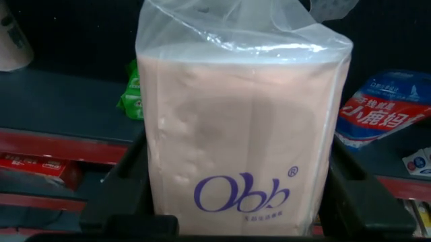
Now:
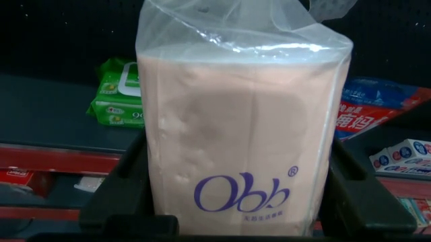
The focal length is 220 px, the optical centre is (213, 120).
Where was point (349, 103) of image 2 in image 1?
[380, 99]
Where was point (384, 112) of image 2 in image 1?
[420, 109]
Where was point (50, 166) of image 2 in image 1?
[80, 156]
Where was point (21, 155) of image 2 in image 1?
[57, 145]
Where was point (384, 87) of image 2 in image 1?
[421, 81]
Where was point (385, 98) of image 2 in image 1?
[421, 93]
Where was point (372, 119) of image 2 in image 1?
[405, 116]
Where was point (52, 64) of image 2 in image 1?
[86, 61]
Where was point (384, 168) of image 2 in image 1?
[420, 171]
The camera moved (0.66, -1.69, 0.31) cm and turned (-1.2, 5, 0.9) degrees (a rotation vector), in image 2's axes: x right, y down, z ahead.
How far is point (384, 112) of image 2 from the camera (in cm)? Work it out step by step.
Match in image 1: (420, 109)
Lens distortion: small
Without the rotation = (420, 109) rotated by (1.2, -5, -0.9) degrees = (387, 102)
Parallax in y = 102 - 112 = -10 px
Pixels from centre = 102 - 120 = -18 px
Depth = (focal length * move down - pixels from centre * move ahead) / parallax = (220 * (-1.69) - (-18) * 0.31) / (-10) = (-371.8 - (-5.58)) / (-10) = -366.22 / (-10) = 36.6 cm
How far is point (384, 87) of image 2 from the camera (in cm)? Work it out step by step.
Match in image 1: (421, 81)
Lens distortion: small
Without the rotation = (421, 81) rotated by (1.2, -5, -0.9) degrees = (387, 76)
Parallax in y = 76 - 87 = -11 px
Pixels from centre = 76 - 120 = -44 px
Depth = (focal length * move down - pixels from centre * move ahead) / parallax = (220 * (-1.69) - (-44) * 0.31) / (-11) = (-371.8 - (-13.64)) / (-11) = -358.16 / (-11) = 32.6 cm
